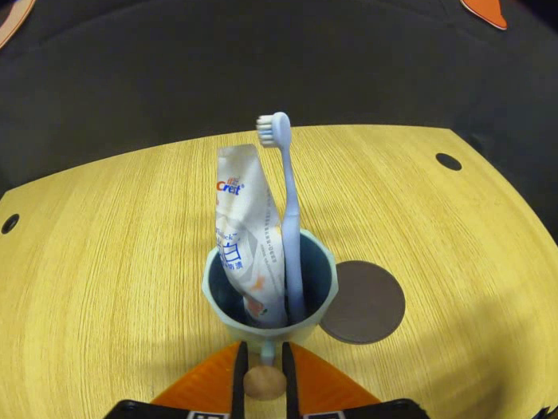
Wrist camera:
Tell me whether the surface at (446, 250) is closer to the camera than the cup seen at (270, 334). No
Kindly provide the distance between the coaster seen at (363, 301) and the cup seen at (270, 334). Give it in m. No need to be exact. 0.13 m
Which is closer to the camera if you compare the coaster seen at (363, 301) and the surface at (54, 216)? The coaster seen at (363, 301)
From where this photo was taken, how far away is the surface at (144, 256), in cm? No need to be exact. 26 cm
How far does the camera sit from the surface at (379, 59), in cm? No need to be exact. 34 cm
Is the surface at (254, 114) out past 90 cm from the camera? No
